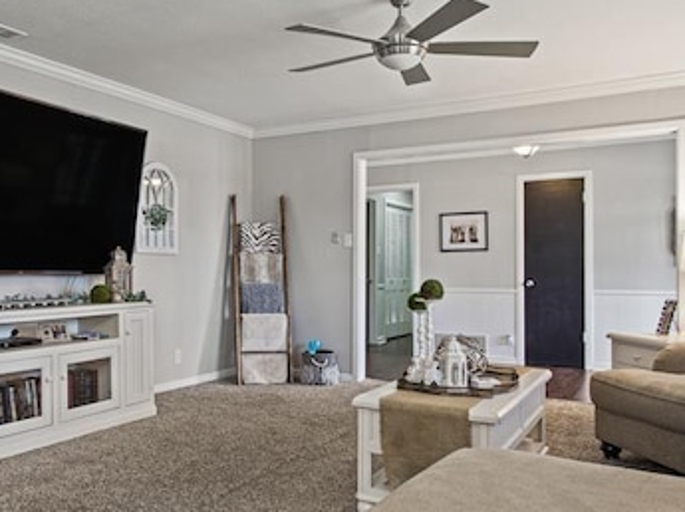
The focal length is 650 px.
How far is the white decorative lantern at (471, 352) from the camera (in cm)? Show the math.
Opposite edges: (435, 354), (486, 354)
Physical span ≈ 24.2 cm
Span in the image = 486 − 435 = 51 px
Depth = focal length × physical span / span in the image = 650 × 24.2 / 51 = 308.4 cm
